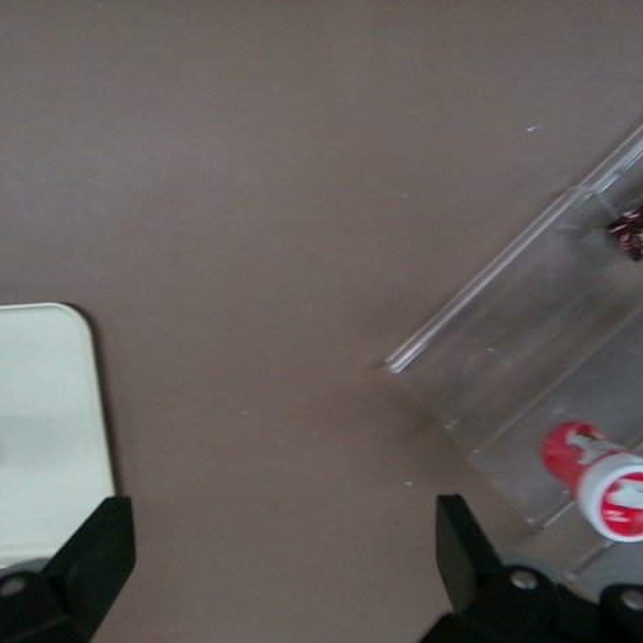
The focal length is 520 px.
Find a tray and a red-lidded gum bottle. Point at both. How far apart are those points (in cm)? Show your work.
Tray: at (20, 389), depth ~ 49.5 cm
Red-lidded gum bottle: at (608, 485), depth ~ 32.3 cm
Gap across the image ~ 47.3 cm
Depth gap = 49.5 - 32.3 = 17.2 cm
Straight-line distance = sqrt(gap across the image**2 + depth gap**2) = sqrt(47.3**2 + 17.2**2) = 50.3 cm
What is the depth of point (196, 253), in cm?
47.1
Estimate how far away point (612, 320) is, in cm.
47.6
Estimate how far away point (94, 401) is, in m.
0.49
